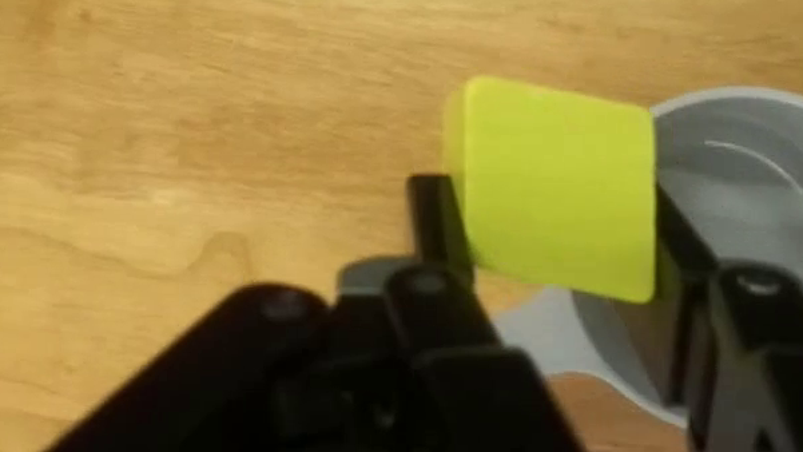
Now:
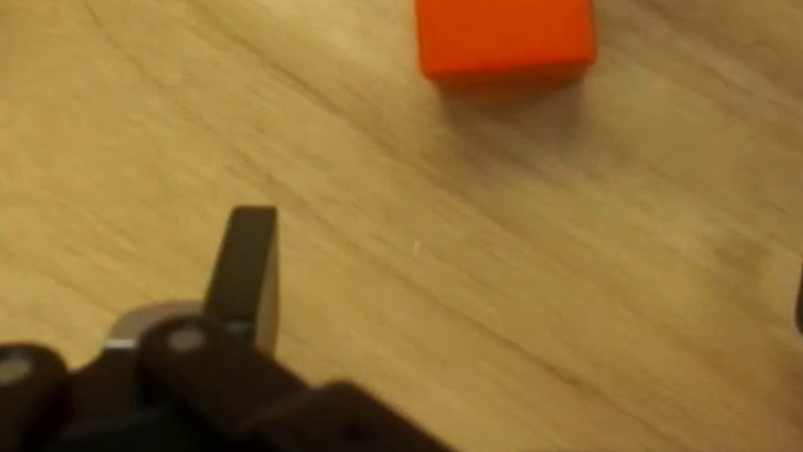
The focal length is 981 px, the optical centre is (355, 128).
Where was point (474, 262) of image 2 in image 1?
out of view
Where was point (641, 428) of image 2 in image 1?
out of view
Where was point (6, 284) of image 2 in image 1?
out of view
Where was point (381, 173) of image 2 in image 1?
out of view
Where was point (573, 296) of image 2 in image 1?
out of view
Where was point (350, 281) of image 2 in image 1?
out of view
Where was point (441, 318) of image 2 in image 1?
out of view
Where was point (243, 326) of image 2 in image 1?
on the gripper
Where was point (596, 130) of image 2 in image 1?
out of view
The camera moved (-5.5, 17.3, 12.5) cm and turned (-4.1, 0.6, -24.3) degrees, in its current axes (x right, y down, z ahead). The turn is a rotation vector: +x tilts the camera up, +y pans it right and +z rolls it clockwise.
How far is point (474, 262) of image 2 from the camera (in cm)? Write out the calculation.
Same point in image 1: out of view, so can't triangulate
Depth: about 18.6 cm
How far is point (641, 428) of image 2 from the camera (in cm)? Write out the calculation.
Same point in image 1: out of view, so can't triangulate
Depth: about 17.9 cm
